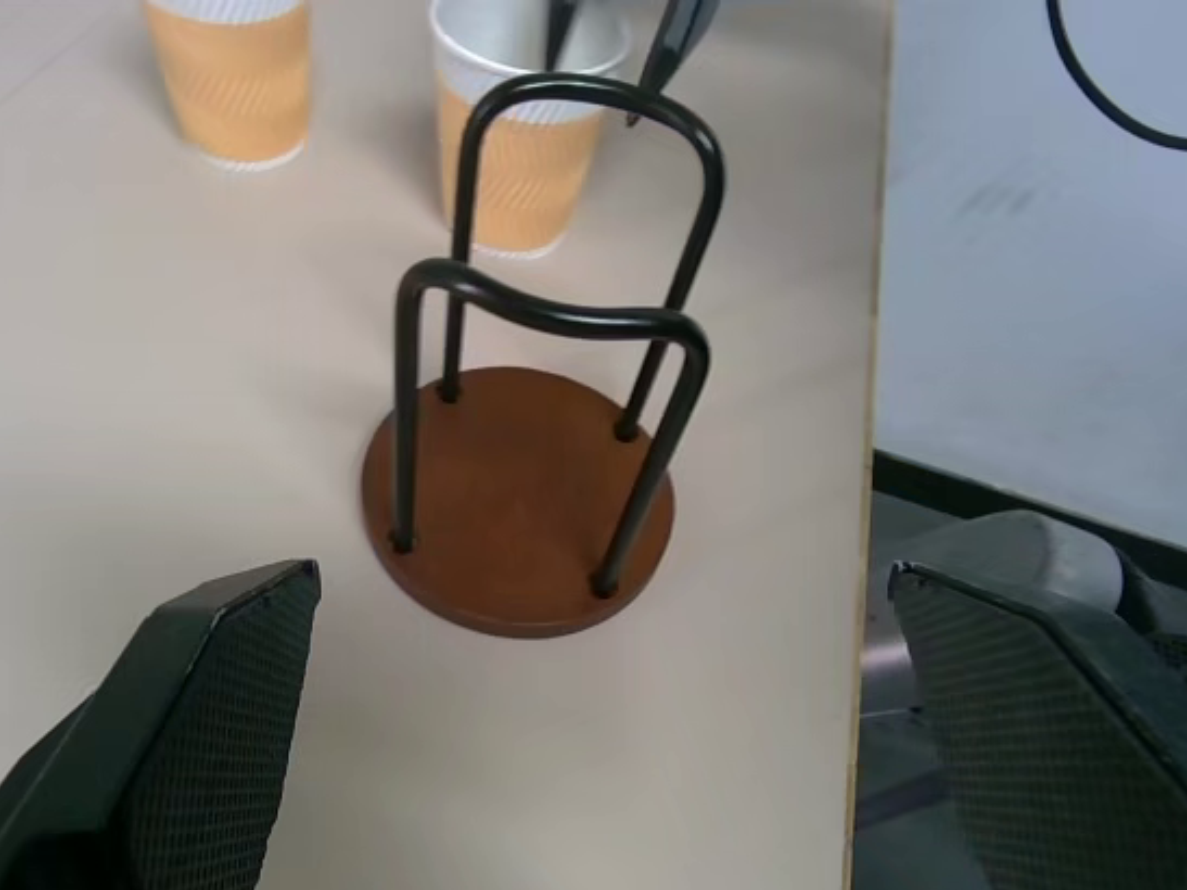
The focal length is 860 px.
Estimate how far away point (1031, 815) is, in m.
0.08
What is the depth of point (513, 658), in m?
0.26
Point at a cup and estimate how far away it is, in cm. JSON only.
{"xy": [235, 55], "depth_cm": 32.7}
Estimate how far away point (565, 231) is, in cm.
36.4
